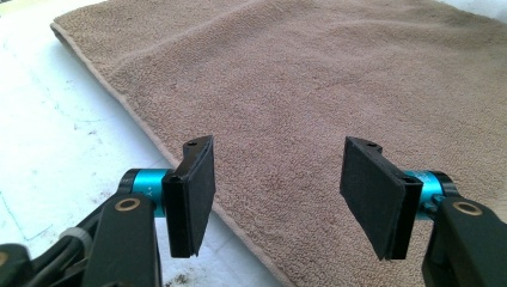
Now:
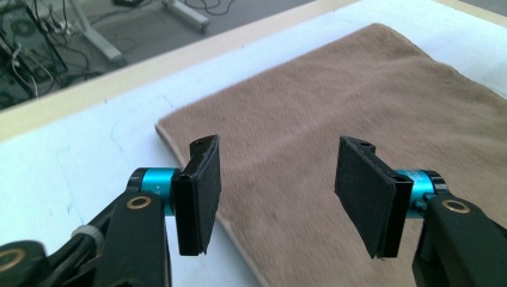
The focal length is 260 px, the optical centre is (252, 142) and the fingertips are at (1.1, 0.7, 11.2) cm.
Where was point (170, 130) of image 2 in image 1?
[75, 35]
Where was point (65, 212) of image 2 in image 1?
out of view
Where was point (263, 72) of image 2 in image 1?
out of view
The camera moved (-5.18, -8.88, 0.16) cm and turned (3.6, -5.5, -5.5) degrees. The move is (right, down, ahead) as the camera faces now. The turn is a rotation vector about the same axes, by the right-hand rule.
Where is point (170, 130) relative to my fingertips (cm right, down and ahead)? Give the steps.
In image 1: (75, 35)
Lens distortion: small
Corrected for the turn = (75, 35) rotated by (-3.6, 5.5, 5.5) degrees = (122, 45)
Parallax in y = 45 − 130 = -85 px
Pixels from centre = 45 − 142 = -97 px
Depth = (focal length × move down − pixels from centre × move ahead) / parallax = (260 × (-8.88) − (-97) × 0.16) / (-85) = (-2308.8 − (-15.52)) / (-85) = -2293.28 / (-85) = 27.0 cm
Right of the camera = (x − centre x) × depth / focal length = (170 − 252) × 27.0 / 260 = -8.5 cm
Down from the camera = (y − centre y) × depth / focal length = (130 − 142) × 27.0 / 260 = -1.2 cm
From the fingertips = (right, down, depth) − fingertips = (-8.5, -1.2, 27.0) − (1.1, 0.7, 11.2) = (-9.6, -1.9, 15.8) cm
Would the fingertips close on that exact spot? no
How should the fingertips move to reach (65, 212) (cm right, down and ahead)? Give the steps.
In image 1: out of view, so can't triangulate
Depth ≈ 21.5 cm
Right of the camera ≈ -15.7 cm
Down from the camera ≈ 5.8 cm
From the fingertips = (right, down, depth) − fingertips = (-15.7, 5.8, 21.5) − (1.1, 0.7, 11.2) = (-16.8, 5.1, 10.3) cm
Would the fingertips close on that exact spot? no
